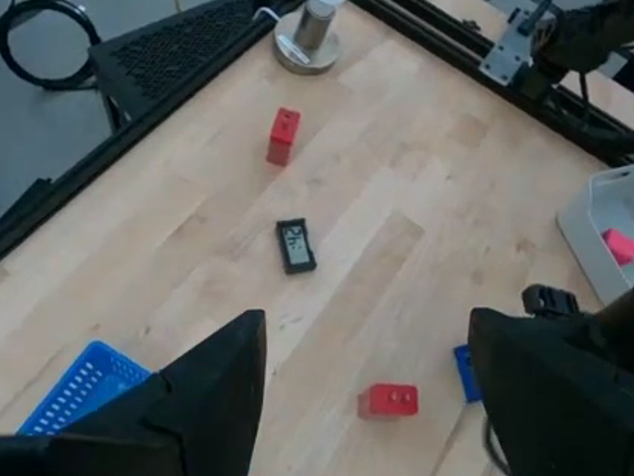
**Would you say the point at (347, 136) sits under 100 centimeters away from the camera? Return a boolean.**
true

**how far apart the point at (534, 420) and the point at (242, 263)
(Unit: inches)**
19 inches

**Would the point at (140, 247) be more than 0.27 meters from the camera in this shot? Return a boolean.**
true

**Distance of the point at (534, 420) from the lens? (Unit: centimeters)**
8 centimeters

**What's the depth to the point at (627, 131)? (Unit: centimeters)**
75 centimeters

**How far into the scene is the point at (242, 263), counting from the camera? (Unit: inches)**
22 inches

